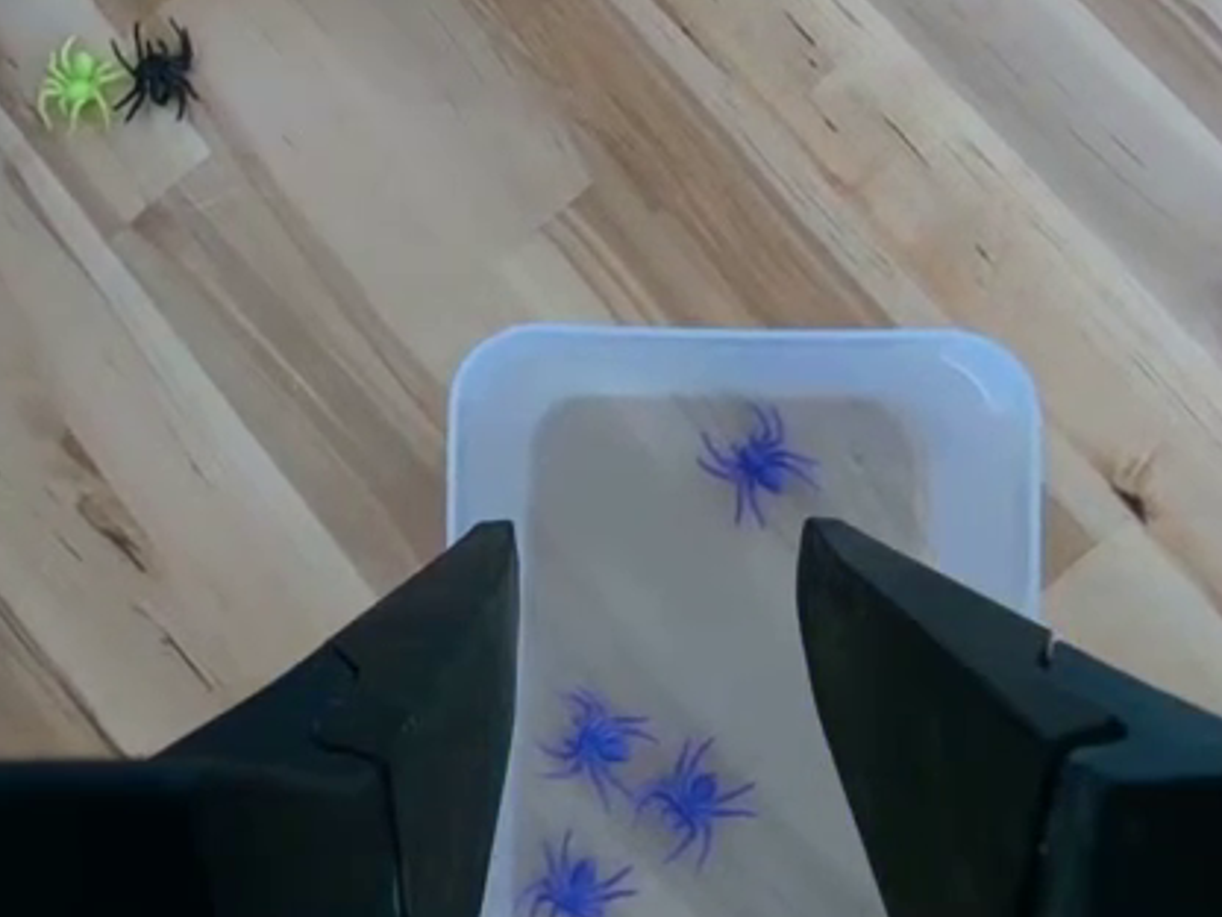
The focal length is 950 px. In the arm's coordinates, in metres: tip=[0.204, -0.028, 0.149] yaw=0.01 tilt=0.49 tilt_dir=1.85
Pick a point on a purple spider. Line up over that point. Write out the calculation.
Purple spider: at (756, 465)
Going straight down, the gripper lands at: (703, 527)
Gap right in the picture ≈ 0.015 m
Gap up in the picture ≈ 0.018 m
Picture right, in the arm's axes = (cos(yaw), sin(yaw)) = (cos(0.01), sin(0.01)) = (1.000, 0.010)
Picture up, in the arm's axes = (-sin(yaw), cos(yaw)) = (-0.010, 1.000)
Move = gap right × picture right + gap up × picture up = 0.015 × (1.000, 0.010) + 0.018 × (-0.010, 1.000) = (0.015, 0.018) m
Target = tip + move = (0.204, -0.028) + (0.015, 0.018) = (0.219, -0.010) m
Length of the move = √(0.015² + 0.018²) = 0.023 m
Lined up already (within 0.02 m)? 0.023 ≥ 0.02, so no
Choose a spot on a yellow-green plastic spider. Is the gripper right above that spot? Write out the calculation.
Yellow-green plastic spider: at (77, 77)
Going straight down, the gripper lands at: (703, 527)
Gap right in the picture ≈ -0.197 m
Gap up in the picture ≈ 0.141 m
Picture right, in the arm's axes = (cos(yaw), sin(yaw)) = (cos(0.01), sin(0.01)) = (1.000, 0.010)
Picture up, in the arm's axes = (-sin(yaw), cos(yaw)) = (-0.010, 1.000)
Move = gap right × picture right + gap up × picture up = -0.197 × (1.000, 0.010) + 0.141 × (-0.010, 1.000) = (-0.198, 0.139) m
Target = tip + move = (0.204, -0.028) + (-0.198, 0.139) = (0.006, 0.111) m
Length of the move = √((-0.198)² + 0.139²) = 0.242 m
Lined up (within 0.02 m)? 0.242 ≥ 0.02, so no
